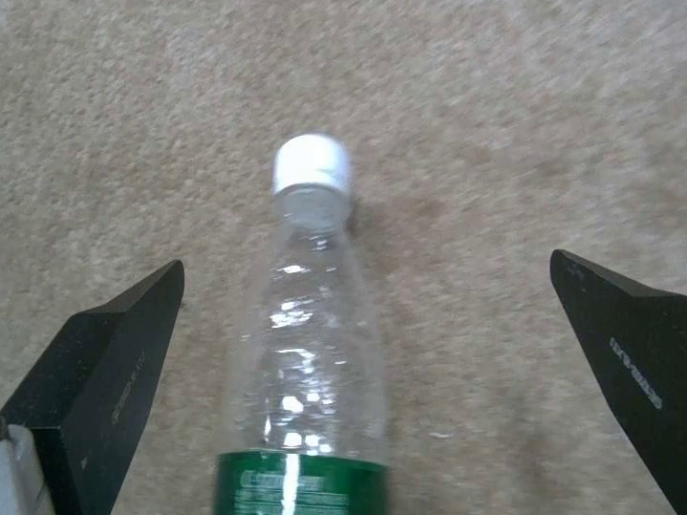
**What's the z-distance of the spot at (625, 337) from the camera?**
Estimated at 0.101 metres.

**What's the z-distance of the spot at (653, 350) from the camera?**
Estimated at 0.093 metres.

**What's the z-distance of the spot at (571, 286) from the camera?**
Estimated at 0.122 metres.

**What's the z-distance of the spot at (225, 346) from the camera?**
Estimated at 0.209 metres.

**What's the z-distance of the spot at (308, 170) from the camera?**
Estimated at 0.183 metres.

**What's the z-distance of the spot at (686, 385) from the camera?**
Estimated at 0.084 metres.

